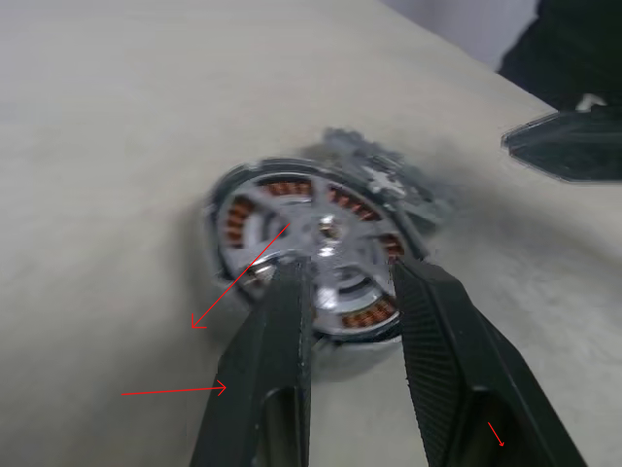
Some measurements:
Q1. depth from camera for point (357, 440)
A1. About 0.106 m.

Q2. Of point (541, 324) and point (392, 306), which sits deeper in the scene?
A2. point (541, 324)

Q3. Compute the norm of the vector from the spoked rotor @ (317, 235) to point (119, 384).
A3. Around 0.073 m.

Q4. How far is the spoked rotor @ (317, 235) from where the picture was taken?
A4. Its depth is about 0.131 m.

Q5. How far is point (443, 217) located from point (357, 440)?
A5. My estimate is 0.130 m.

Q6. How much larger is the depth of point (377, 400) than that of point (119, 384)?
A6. 0.020 m, approximately.

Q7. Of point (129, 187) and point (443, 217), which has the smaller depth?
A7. point (129, 187)

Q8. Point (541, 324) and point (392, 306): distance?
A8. ~0.104 m

